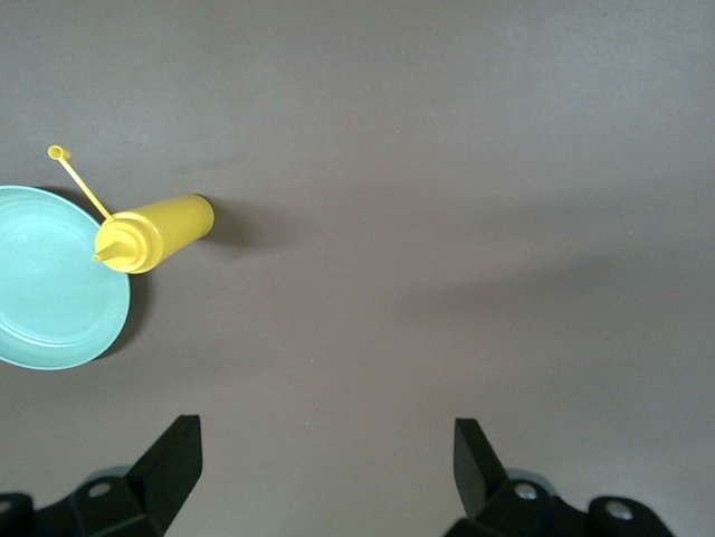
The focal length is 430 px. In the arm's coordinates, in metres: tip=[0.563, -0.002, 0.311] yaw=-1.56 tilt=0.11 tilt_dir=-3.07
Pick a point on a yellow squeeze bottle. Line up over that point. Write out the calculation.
Yellow squeeze bottle: pixel (135, 239)
Going straight down, the gripper lands at: (345, 260)
Gap right in the picture ≈ -0.147 m
Gap up in the picture ≈ 0.048 m
Picture right, in the arm's axes = (cos(yaw), sin(yaw)) = (cos(-1.56), sin(-1.56)) = (0.011, -1.000)
Picture up, in the arm's axes = (-sin(yaw), cos(yaw)) = (1.000, 0.011)
Move = gap right * picture right + gap up * picture up = -0.147 * (0.011, -1.000) + 0.048 * (1.000, 0.011) = (0.046, 0.148) m
Goal = tip + move = (0.563, -0.002) + (0.046, 0.148) = (0.609, 0.146) m
Length of the move = sqrt(0.046^2 + 0.148^2) = 0.155 m
Lined up before moving (within 0.02 m)? 0.155 >= 0.02, so no
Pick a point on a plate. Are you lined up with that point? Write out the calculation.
Plate: pixel (63, 302)
Going straight down, the gripper lands at: (345, 260)
Gap right in the picture ≈ -0.309 m
Gap up in the picture ≈ -0.042 m
Picture right, in the arm's axes = (cos(yaw), sin(yaw)) = (cos(-1.56), sin(-1.56)) = (0.011, -1.000)
Picture up, in the arm's axes = (-sin(yaw), cos(yaw)) = (1.000, 0.011)
Move = gap right * picture right + gap up * picture up = -0.309 * (0.011, -1.000) + (-0.042) * (1.000, 0.011) = (-0.045, 0.309) m
Goal = tip + move = (0.563, -0.002) + (-0.045, 0.309) = (0.518, 0.307) m
Length of the move = sqrt((-0.045)^2 + 0.309^2) = 0.312 m
Lined up (within 0.02 m)? 0.312 >= 0.02, so no
